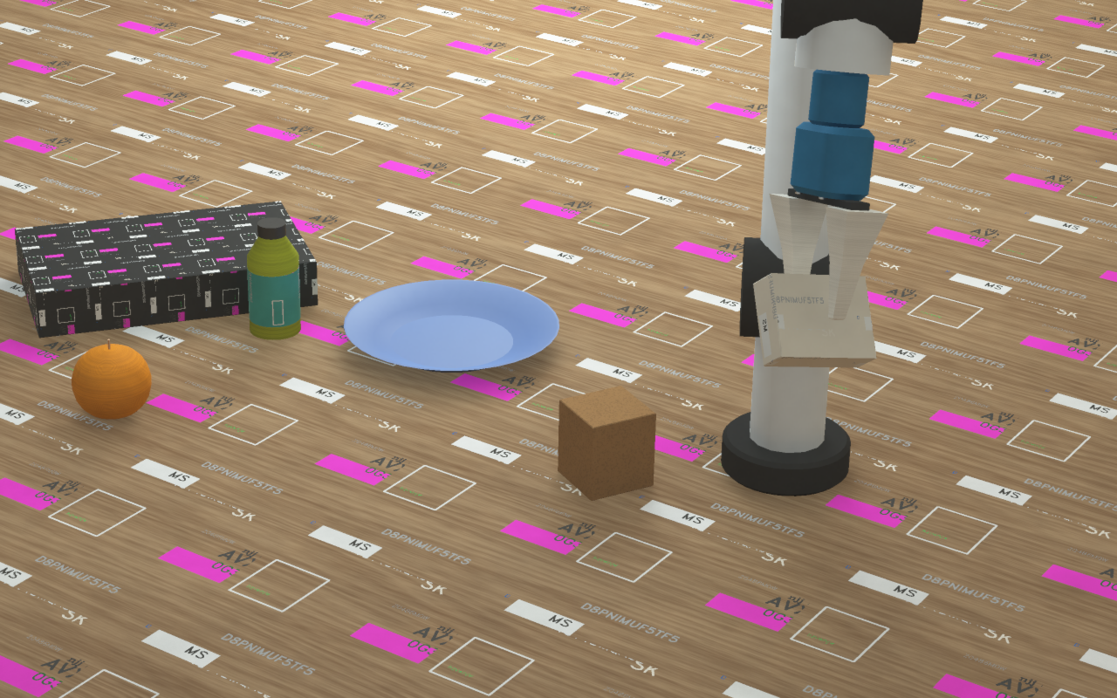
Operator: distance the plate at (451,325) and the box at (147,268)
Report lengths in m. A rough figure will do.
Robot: 0.3 m.
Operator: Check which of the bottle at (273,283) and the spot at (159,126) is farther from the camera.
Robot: The spot at (159,126).
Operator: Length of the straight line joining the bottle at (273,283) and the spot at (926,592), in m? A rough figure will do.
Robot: 0.8 m.
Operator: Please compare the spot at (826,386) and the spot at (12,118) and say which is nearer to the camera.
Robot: The spot at (826,386).
